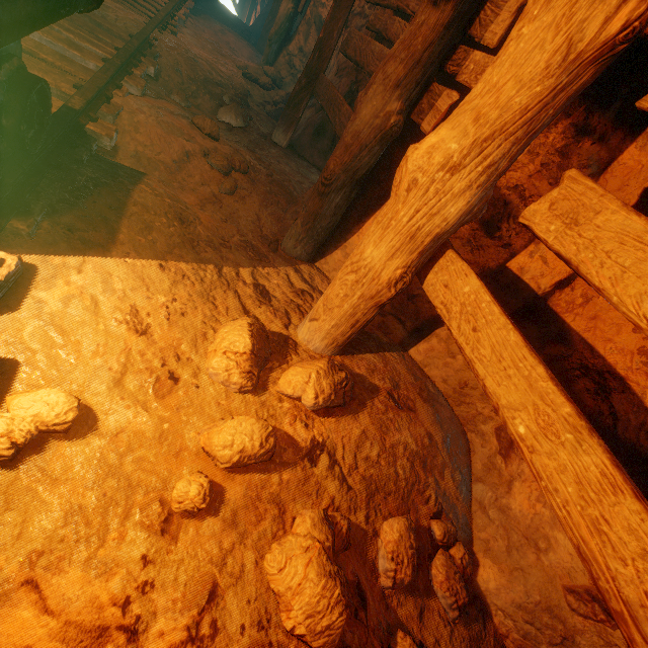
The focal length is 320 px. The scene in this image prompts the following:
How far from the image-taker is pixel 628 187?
158cm

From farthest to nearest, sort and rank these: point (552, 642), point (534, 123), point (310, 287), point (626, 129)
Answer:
point (310, 287)
point (626, 129)
point (552, 642)
point (534, 123)

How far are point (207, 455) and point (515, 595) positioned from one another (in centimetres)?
168

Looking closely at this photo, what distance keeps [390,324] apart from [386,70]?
173cm

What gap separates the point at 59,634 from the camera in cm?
88

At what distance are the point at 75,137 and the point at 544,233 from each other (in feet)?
8.95

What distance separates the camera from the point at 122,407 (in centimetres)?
139

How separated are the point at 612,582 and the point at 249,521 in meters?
1.19

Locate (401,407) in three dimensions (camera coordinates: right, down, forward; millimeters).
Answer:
(492, 530, 2057)

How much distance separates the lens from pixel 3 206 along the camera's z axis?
1.49 m

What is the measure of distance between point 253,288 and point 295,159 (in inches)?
119

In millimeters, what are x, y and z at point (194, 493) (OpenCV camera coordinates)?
(-491, 645, 1232)

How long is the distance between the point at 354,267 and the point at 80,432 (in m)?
1.45

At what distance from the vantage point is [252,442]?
1.42 m

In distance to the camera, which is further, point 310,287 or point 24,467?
point 310,287

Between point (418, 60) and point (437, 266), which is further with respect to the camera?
point (418, 60)

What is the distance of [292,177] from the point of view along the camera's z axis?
4164mm

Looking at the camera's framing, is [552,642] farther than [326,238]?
No

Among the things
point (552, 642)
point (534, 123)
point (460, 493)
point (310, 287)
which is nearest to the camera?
point (534, 123)

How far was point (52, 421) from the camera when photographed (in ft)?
3.83

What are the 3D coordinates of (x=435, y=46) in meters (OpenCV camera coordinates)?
(0.67, -1.67, 1.94)

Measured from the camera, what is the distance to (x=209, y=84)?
4.46 metres

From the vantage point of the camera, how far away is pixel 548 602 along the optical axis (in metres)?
1.53
